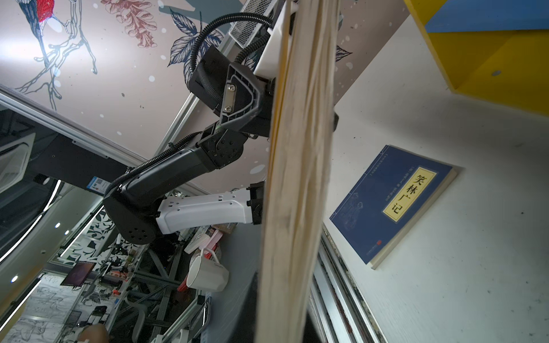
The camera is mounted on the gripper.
Prompt: To drag the book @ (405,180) across to the blue board @ (462,16), does it go up or down in the image?
Response: up

Prompt: Does the book measure under 7 cm across? Write 1 for yes and 0 for no.
Response: 0

Prompt: Right or left: which way would the book need to move to be horizontally centred in the frame?
Response: left

